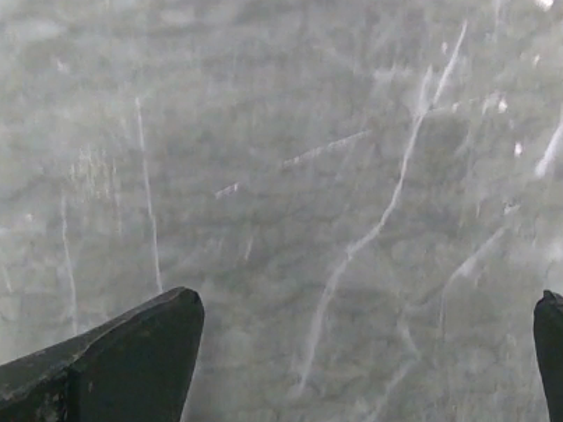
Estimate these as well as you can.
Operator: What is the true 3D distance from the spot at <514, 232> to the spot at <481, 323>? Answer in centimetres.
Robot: 3.2 centimetres
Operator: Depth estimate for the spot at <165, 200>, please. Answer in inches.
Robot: 7.2 inches
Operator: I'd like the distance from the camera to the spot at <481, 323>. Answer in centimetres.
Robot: 17.8 centimetres
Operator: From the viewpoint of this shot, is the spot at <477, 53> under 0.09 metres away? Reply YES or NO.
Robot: NO
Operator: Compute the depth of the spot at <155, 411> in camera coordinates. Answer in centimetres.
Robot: 12.6 centimetres
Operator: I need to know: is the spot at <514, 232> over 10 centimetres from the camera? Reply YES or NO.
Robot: YES
